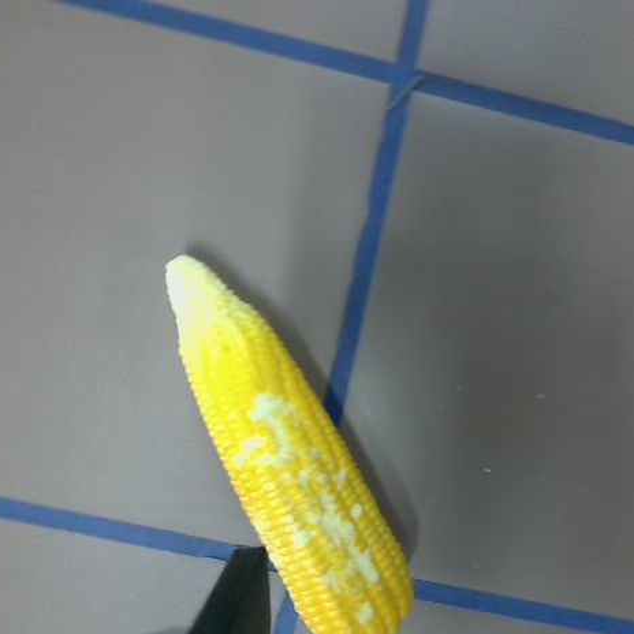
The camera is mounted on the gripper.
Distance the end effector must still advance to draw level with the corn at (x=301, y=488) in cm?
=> 9.8cm
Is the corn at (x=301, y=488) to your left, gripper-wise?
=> yes
